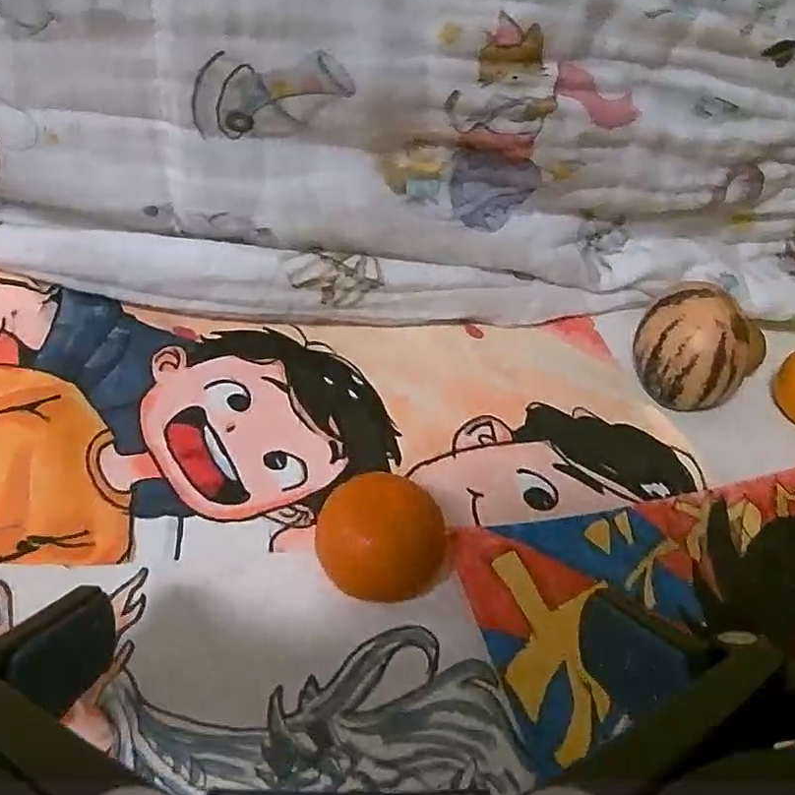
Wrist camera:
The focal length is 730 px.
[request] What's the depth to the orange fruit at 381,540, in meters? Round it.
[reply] 0.18
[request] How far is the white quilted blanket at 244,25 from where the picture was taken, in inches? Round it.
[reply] 7
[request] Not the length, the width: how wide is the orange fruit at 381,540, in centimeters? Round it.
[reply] 3
